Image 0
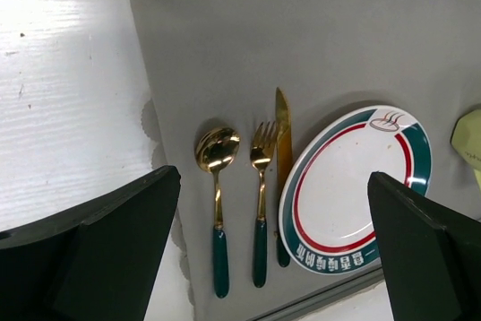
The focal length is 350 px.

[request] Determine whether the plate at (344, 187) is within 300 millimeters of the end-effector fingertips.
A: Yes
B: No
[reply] A: Yes
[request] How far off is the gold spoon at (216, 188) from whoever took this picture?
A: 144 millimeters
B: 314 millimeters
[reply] B: 314 millimeters
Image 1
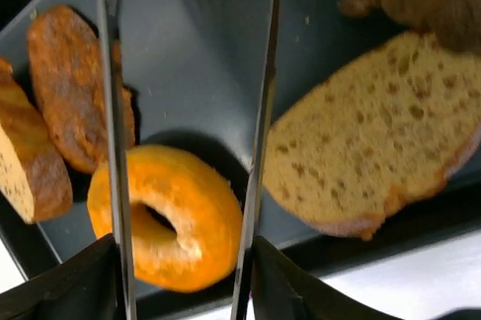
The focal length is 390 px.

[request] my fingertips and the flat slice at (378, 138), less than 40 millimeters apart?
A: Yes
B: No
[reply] B: No
